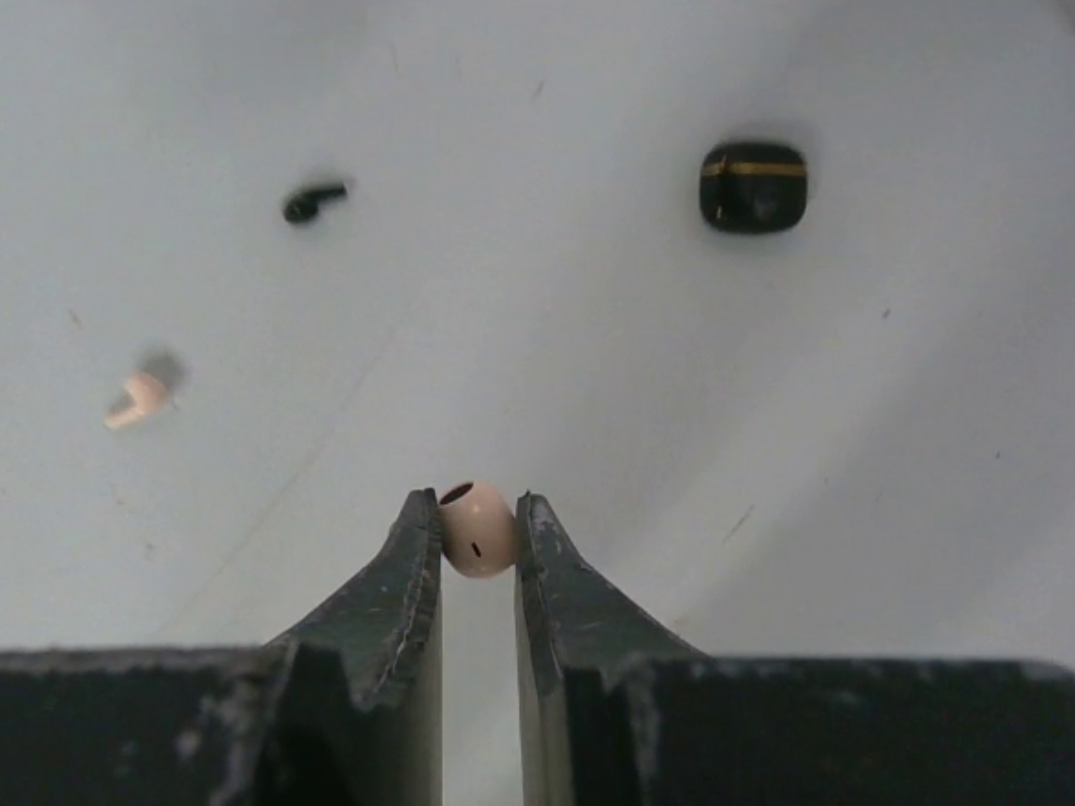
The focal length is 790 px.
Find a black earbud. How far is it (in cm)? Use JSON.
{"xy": [300, 209], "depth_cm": 35.1}
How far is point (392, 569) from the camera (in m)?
0.104
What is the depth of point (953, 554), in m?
0.441
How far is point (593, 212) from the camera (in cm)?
38.1
